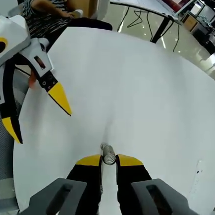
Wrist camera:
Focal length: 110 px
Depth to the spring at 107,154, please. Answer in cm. Its depth is about 12.3 centimeters.
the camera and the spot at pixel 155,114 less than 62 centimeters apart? Yes
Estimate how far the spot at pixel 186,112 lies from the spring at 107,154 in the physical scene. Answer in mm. Around 299 millimeters, point to point.
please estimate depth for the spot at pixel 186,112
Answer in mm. I'd estimate 271 millimeters.
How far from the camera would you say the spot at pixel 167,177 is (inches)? 8.0 inches or so.
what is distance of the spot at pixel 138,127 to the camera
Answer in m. The camera is 0.234 meters from the spot at pixel 138,127.
